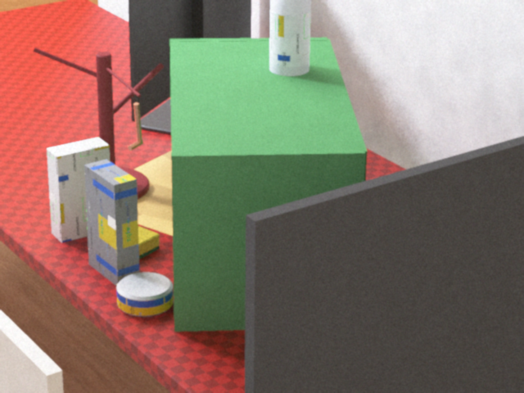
Input: Which of the hex key at pixel x=137, y=128 or the surface at x=205, y=371 is the shorter distance from the camera?
Output: surface at x=205, y=371
Input: Checking: how far is the box at pixel x=71, y=186 from my camera right now, in m?
Output: 2.29
Input: Between the surface at x=146, y=29 and the surface at x=281, y=88, which is nearer the lens?
Output: surface at x=281, y=88
Input: The can at pixel x=145, y=294 — depth, in m?
Output: 2.09
Input: need distance the surface at x=281, y=88 to the hex key at pixel x=137, y=128
I need it in m.
Output: 0.26
Input: Which one is more in the foreground, the surface at x=219, y=244 or the surface at x=336, y=32?
Output: surface at x=219, y=244
Input: how far away is the surface at x=151, y=300 from the camera in this shot
I need it in m.
Output: 2.08
Input: how far apart the box at pixel x=71, y=186 and the can at pixel x=145, y=294
I need it in m.
Output: 0.29
